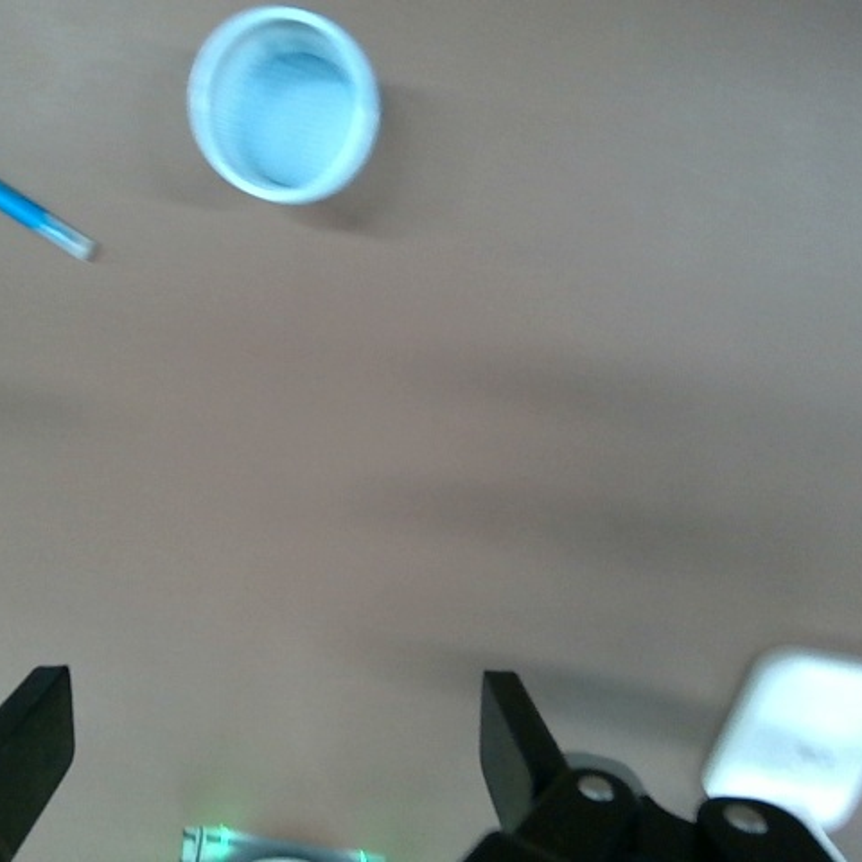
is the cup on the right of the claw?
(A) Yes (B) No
B
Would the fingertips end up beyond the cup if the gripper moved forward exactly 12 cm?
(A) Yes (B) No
B
